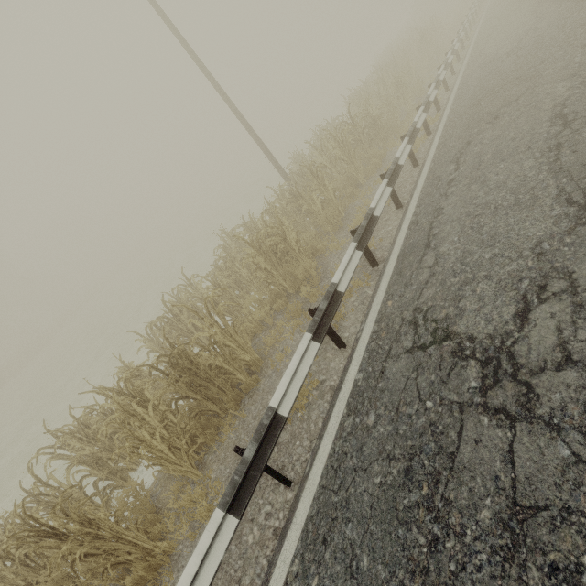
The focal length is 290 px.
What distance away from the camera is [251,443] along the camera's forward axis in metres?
2.98

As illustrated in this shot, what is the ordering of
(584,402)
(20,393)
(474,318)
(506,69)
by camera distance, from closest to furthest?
(584,402) < (474,318) < (506,69) < (20,393)

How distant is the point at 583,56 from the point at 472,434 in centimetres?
849

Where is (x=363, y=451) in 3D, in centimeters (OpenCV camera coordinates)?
(74, 166, 307)

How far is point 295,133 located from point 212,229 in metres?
30.2

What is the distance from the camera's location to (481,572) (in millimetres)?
1958

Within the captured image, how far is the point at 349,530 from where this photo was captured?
264 cm

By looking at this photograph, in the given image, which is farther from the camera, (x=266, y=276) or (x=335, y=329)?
(x=266, y=276)

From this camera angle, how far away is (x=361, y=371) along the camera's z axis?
153 inches

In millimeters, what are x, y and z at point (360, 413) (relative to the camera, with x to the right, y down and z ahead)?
(789, 1412, 3436)

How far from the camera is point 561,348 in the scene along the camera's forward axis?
2588 mm

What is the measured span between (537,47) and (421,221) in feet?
24.6

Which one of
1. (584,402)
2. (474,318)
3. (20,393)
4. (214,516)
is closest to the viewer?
(584,402)

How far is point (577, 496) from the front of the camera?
1927 millimetres

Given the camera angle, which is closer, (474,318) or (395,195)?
(474,318)

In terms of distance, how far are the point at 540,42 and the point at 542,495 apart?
1176 cm

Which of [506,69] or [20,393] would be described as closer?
[506,69]

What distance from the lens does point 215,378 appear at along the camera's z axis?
5.10 meters

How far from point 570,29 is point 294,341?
35.3 ft

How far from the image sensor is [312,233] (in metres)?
8.09
